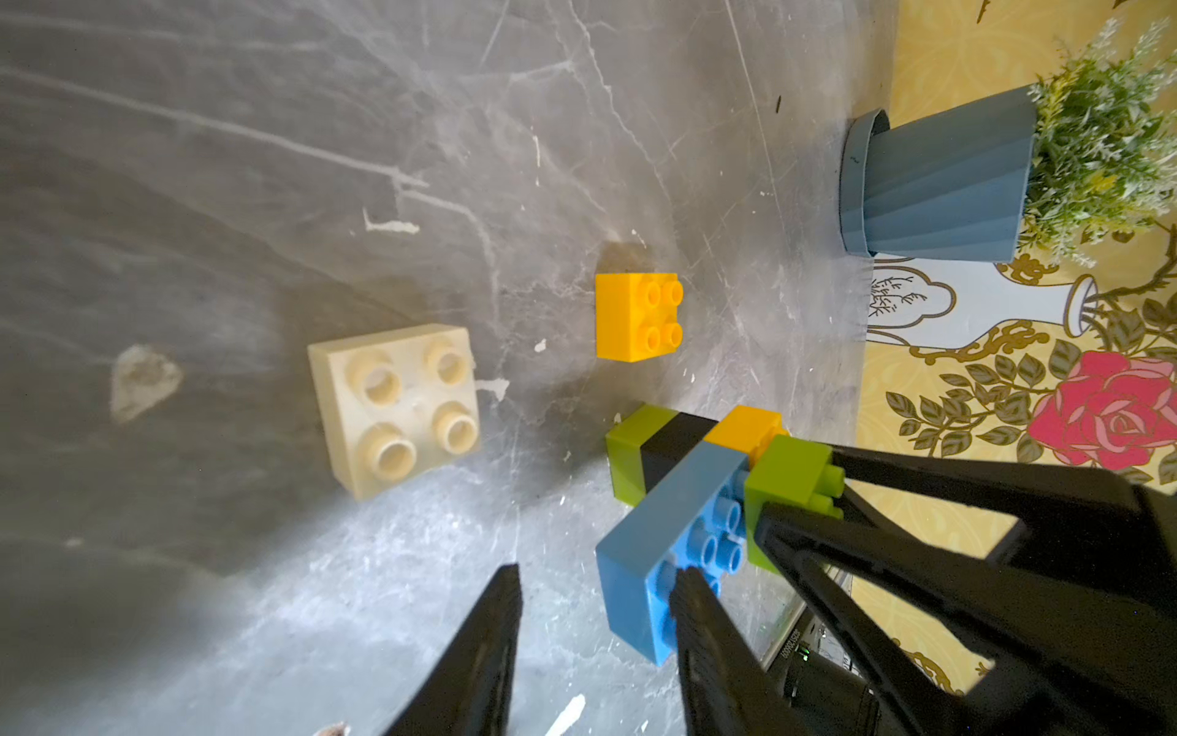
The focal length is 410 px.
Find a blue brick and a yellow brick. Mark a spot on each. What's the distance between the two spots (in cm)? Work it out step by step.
Blue brick: pixel (684, 527), depth ≈ 12.2 cm
Yellow brick: pixel (639, 330), depth ≈ 15.6 cm
Difference in the image plane ≈ 5.8 cm
Depth difference = 15.6 - 12.2 = 3.4 cm
Straight-line distance = √(difference in the image plane² + depth difference²) = √(5.8² + 3.4²) = 6.7 cm
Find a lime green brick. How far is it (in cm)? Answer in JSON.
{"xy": [647, 420], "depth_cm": 18.3}
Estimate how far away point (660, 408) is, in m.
0.191
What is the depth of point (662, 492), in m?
0.135
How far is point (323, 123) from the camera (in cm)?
9.4
